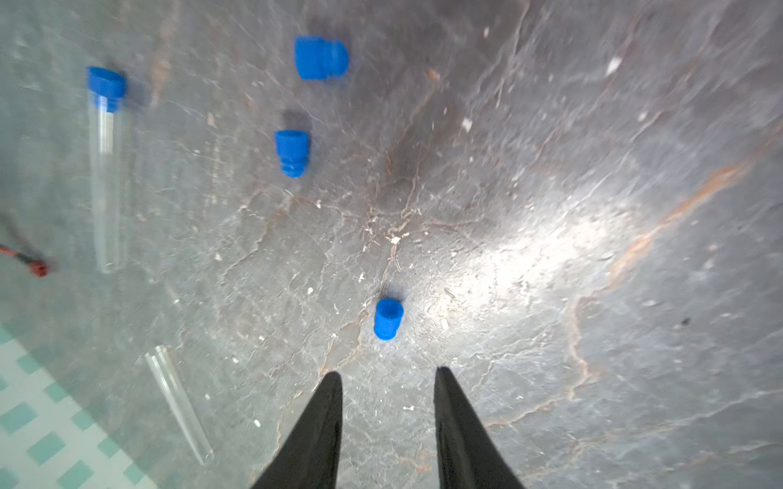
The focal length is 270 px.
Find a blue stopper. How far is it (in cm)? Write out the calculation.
Position in the image: (388, 318)
Endpoints: (380, 339), (393, 298)
Apparent size = sqrt((393 - 380)**2 + (339 - 298)**2) = 43 px
Physical size ~ 2.4 cm
Depth = focal length * physical size / apparent size = 270 * 2.4 / 43 = 15.1 cm
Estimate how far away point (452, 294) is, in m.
0.151
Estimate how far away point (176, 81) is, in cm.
16.0
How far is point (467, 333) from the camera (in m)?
0.157
